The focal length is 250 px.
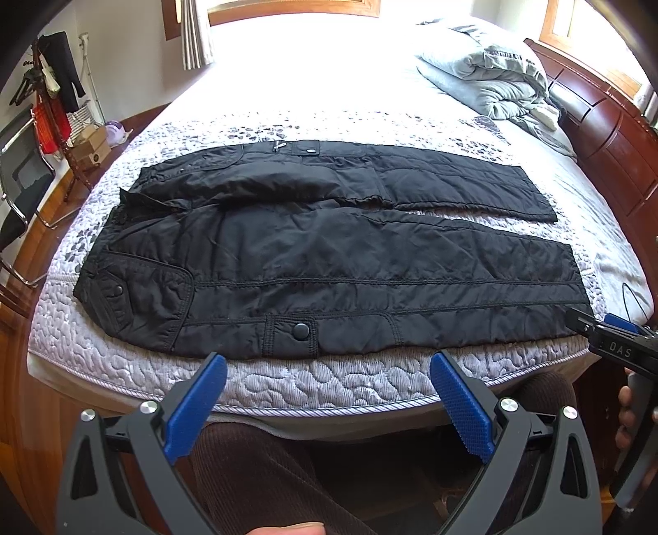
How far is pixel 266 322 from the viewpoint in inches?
10.51

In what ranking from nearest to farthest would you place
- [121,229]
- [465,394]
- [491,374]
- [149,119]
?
[465,394] < [491,374] < [121,229] < [149,119]

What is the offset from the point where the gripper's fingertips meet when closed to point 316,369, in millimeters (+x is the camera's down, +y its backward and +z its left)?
(57, -124, 11)

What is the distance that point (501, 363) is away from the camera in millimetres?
262

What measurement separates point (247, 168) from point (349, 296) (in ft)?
0.813

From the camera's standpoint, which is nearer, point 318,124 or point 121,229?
point 121,229

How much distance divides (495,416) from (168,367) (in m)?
0.306

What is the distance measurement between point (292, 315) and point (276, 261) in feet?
0.238

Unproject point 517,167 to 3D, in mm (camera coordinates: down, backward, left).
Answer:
(-328, -522, -542)

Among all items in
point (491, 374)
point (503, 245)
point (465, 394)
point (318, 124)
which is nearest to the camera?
point (465, 394)

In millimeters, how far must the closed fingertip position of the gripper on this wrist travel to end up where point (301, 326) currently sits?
140

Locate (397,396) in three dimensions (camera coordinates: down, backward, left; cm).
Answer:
(12.1, -24.3, -7.4)

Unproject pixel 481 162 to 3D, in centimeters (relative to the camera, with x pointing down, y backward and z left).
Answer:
(-30.3, -50.5, -39.0)

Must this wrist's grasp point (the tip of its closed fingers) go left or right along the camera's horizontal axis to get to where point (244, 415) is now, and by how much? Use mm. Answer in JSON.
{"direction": "left", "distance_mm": 88}

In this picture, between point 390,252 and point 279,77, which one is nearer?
point 390,252

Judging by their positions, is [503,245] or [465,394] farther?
[503,245]

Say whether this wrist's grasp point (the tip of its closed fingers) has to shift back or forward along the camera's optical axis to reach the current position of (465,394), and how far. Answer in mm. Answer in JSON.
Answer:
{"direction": "back", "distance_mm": 52}

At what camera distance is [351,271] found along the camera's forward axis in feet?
1.024

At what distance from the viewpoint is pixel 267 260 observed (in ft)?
0.996

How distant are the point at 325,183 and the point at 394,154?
20.9 centimetres

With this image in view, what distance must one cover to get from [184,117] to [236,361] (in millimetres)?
756

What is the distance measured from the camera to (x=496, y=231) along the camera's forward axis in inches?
14.77

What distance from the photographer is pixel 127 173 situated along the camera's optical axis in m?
0.413

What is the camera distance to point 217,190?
12.94 inches

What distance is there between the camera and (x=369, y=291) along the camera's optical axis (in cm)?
30.1

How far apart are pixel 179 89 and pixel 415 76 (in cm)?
170.5

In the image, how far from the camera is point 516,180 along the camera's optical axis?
481 mm
